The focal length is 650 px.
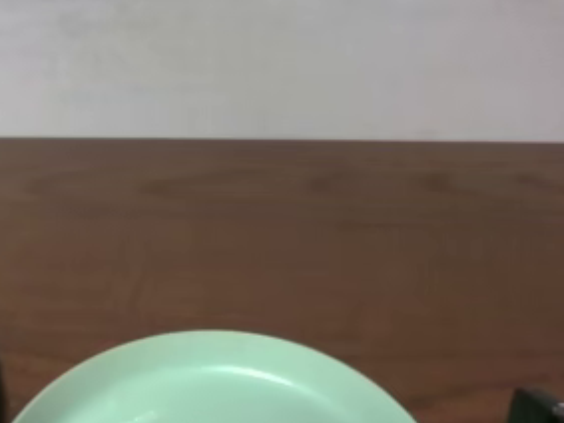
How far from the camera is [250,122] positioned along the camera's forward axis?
0.625m

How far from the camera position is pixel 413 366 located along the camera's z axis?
0.369 m

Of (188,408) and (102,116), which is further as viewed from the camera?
(102,116)

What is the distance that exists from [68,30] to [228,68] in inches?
6.01

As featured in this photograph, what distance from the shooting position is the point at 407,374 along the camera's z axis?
14.28 inches

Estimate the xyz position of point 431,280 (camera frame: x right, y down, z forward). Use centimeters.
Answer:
(9.3, 4.4, 44.1)

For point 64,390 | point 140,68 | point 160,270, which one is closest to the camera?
point 64,390

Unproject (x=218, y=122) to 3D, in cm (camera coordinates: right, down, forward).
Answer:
(-6.3, -8.6, 62.5)

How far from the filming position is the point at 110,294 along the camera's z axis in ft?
1.355

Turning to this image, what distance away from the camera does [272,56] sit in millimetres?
593

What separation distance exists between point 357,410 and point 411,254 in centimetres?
17.5

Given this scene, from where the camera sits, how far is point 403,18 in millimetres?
576

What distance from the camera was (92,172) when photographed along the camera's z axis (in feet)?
1.868

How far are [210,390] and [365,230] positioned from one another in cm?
20.8

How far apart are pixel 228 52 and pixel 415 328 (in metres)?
0.314

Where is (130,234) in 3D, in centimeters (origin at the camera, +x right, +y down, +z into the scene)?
(-11.5, 1.7, 47.9)

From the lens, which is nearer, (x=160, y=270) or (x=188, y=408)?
(x=188, y=408)

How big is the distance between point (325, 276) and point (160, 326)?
0.387 feet

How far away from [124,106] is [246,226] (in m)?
0.209

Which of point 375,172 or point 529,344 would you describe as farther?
point 375,172

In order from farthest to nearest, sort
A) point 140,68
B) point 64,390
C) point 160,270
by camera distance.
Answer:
point 140,68
point 160,270
point 64,390

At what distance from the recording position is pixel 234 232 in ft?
1.597

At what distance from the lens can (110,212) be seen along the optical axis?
505mm
